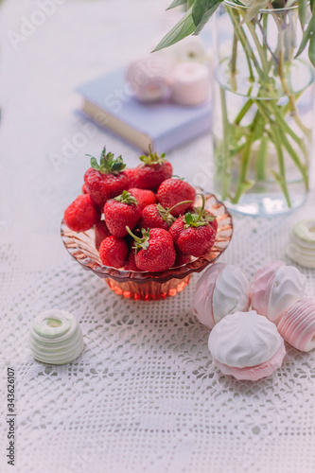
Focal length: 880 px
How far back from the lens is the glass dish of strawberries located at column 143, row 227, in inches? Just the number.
28.4

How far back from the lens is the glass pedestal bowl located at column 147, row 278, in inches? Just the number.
27.6

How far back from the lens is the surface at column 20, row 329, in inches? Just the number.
29.1

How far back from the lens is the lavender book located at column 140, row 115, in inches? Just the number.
37.2

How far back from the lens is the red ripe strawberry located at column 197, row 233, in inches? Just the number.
27.3

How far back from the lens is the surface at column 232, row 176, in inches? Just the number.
33.0

